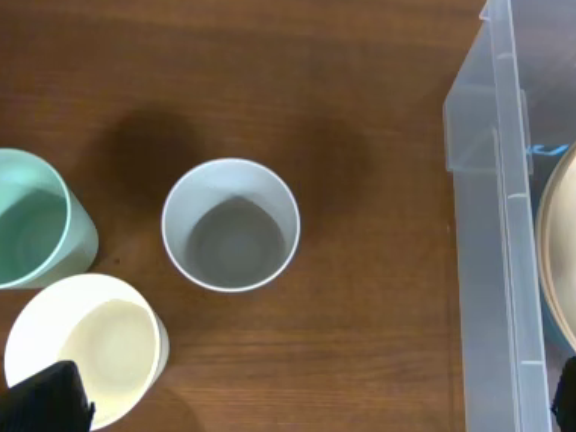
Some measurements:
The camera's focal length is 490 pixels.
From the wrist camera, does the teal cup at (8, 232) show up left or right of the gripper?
left
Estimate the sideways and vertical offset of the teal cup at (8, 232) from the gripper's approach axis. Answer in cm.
left: 21.4, then down: 8.5
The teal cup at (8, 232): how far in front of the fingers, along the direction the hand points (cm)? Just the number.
21.8
